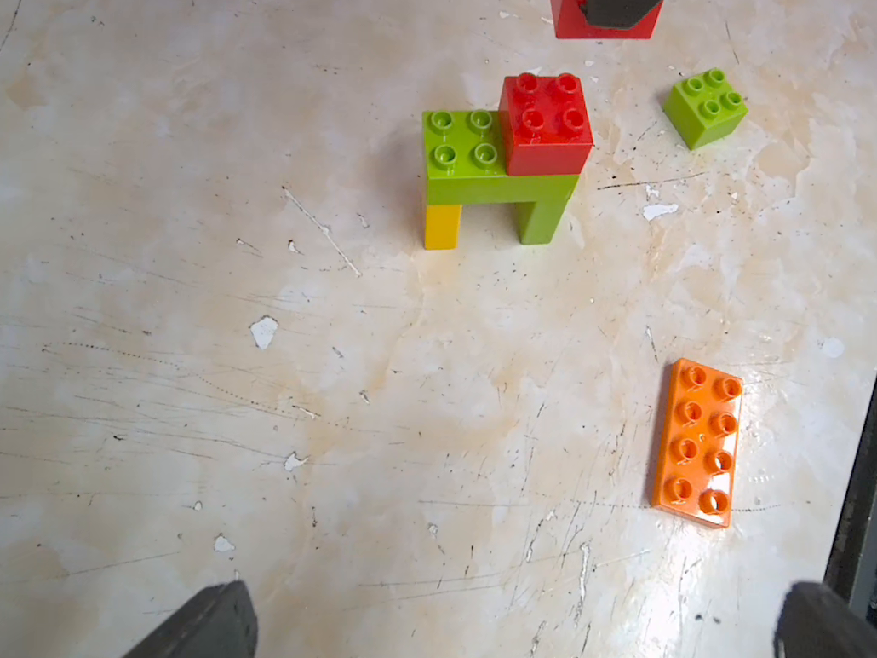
Input: For this image, determine the depth of the yellow leg.
Output: 25.3 centimetres
Input: Q: in the end effector's frame, how should the end effector translate to align with the yellow leg?
Output: left 2.8 centimetres / up 0.4 centimetres
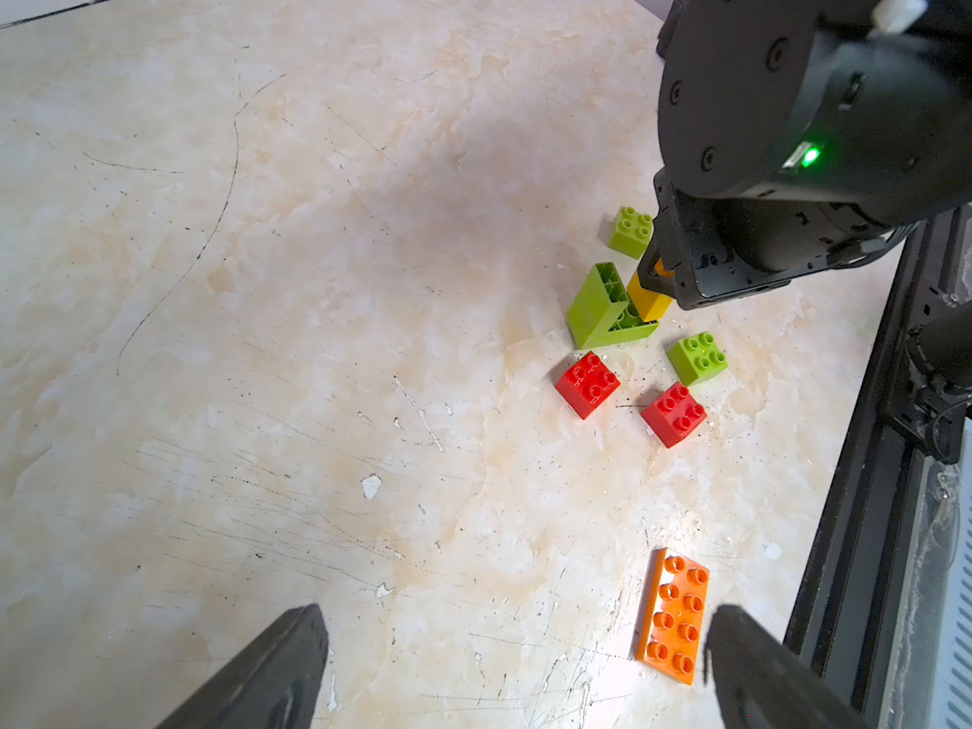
Input: For this image, determine the depth of the yellow brick at 651,302.
Output: 31.6 centimetres
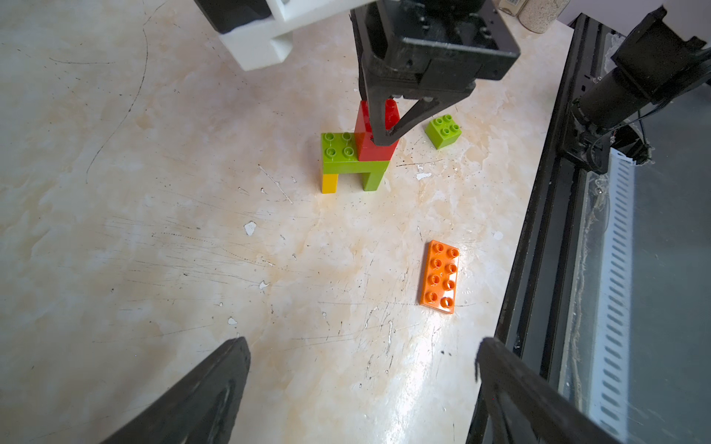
Input: For this image, determine the depth of the yellow leg.
Output: 26.4 centimetres
